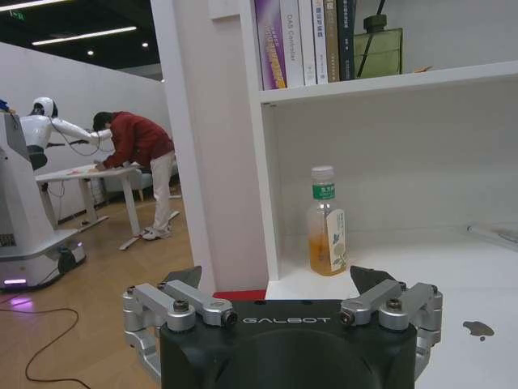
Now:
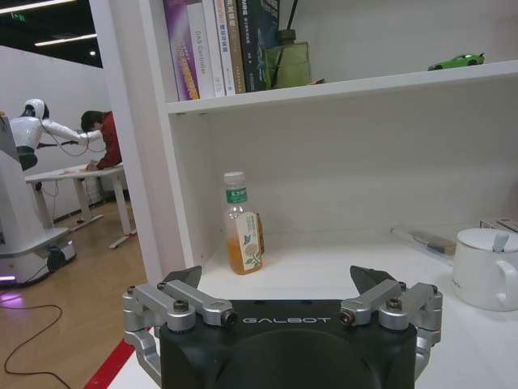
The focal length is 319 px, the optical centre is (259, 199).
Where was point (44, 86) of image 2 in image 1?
[48, 85]
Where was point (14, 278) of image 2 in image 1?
[24, 281]
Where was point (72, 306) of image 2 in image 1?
[88, 310]
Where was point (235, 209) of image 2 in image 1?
[322, 206]
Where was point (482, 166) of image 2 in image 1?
out of view
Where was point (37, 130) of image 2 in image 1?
[47, 129]
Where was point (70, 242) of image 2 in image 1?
[79, 244]
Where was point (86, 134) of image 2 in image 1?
[96, 133]
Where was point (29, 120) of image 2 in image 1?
[38, 118]
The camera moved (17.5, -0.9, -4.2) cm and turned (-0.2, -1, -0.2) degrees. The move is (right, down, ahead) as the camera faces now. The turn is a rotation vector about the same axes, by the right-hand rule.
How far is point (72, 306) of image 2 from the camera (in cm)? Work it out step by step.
In image 1: (88, 310)
Lens distortion: small
Corrected for the turn = (88, 310) rotated by (0.2, 1, 0.2) degrees = (95, 307)
Disparity in x = 95 - 72 = 23 px
Pixels from centre = 95 - 259 = -164 px
Depth = (focal length * move right - pixels from centre * move ahead) / disparity = (319 * 17.5 - (-164) * (-4.2)) / 23 = (5582.5 - 688.8) / 23 = 4893.7 / 23 = 212.8 cm
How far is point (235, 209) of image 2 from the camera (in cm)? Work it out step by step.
In image 1: (322, 206)
Lens distortion: small
Corrected for the turn = (322, 206) rotated by (0.2, 1, 0.2) degrees = (328, 205)
Disparity in x = 328 - 235 = 93 px
Pixels from centre = 328 - 259 = 69 px
Depth = (focal length * move right - pixels from centre * move ahead) / disparity = (319 * 17.5 - 69 * (-4.2)) / 93 = (5582.5 - (-289.8)) / 93 = 5872.3 / 93 = 63.1 cm
